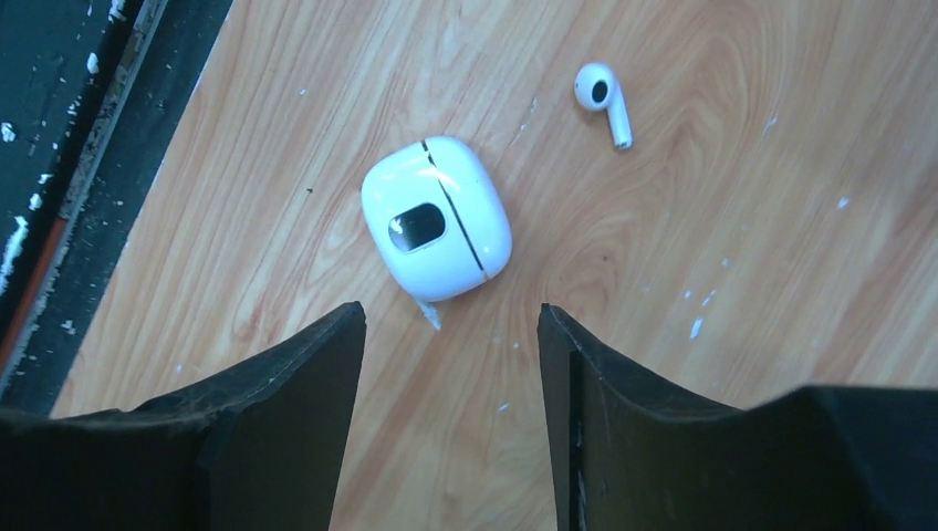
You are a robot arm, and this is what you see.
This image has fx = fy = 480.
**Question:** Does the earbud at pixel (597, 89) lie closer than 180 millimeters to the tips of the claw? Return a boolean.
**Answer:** True

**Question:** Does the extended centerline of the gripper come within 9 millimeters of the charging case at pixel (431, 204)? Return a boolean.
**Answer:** False

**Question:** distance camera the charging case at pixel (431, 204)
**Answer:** 155 millimeters.

